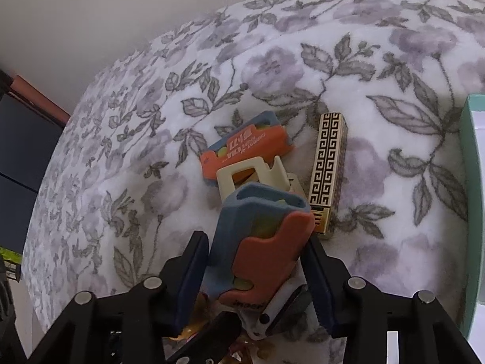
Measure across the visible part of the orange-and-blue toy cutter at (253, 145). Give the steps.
True size: about 7.0 cm
Edges: (204, 178), (283, 127)
Size in the image = sqrt((283 - 204)^2 + (178 - 127)^2) = 94 px
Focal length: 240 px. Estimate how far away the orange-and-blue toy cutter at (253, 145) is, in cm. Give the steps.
Distance = focal length * true size / size in the image = 240 * 7.0 / 94 = 17.9 cm
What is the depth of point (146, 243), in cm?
21.4
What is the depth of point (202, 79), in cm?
27.0
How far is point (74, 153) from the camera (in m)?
0.44
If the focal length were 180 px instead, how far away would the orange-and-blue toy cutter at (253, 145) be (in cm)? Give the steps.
Distance = focal length * true size / size in the image = 180 * 7.0 / 94 = 13.4 cm
